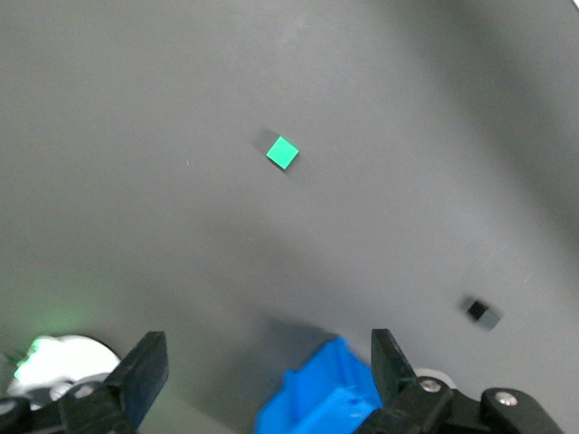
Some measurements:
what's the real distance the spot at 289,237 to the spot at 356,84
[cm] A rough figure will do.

26

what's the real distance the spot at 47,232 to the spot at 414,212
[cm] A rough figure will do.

62

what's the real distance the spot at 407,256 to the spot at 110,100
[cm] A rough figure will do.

54

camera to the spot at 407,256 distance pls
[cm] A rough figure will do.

61

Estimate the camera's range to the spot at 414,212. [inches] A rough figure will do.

23

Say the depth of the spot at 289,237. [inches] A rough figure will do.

23

